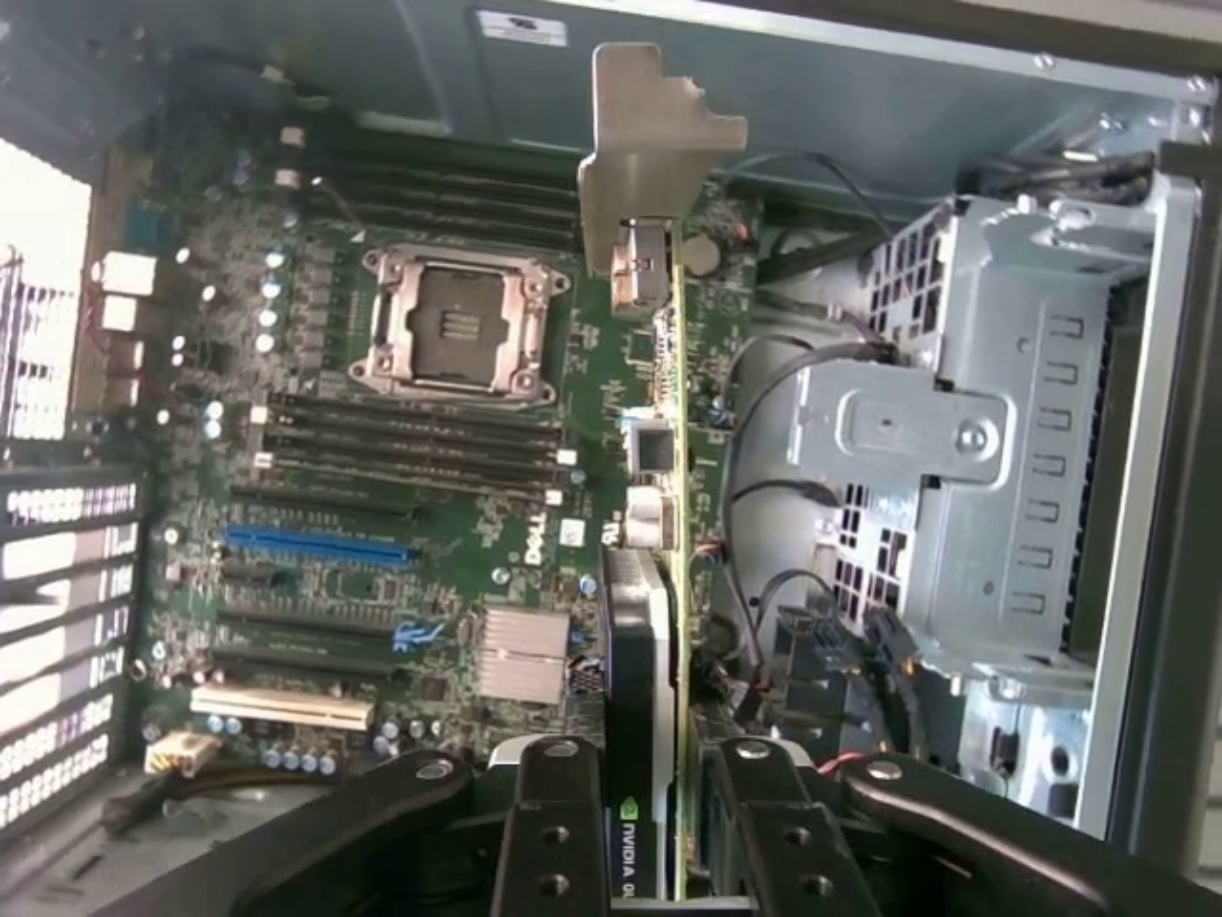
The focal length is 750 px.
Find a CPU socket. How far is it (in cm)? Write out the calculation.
Position in the image: (461, 316)
Edges: (372, 316), (542, 337)
Size in the image = √((542 - 372)² + (337 - 316)²) = 171 px
True size ≈ 8.4 cm
Distance from the camera = focal length × true size / size in the image = 750 × 8.4 / 171 = 36.8 cm
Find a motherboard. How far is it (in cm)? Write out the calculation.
Position in the image: (413, 421)
Edges: (149, 437), (723, 450)
Size in the image = √((723 - 149)² + (450 - 437)²) = 574 px
True size ≈ 28.7 cm
Distance from the camera = focal length × true size / size in the image = 750 × 28.7 / 574 = 37.5 cm
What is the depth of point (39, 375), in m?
0.315
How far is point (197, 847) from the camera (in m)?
0.317
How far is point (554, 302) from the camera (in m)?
0.377
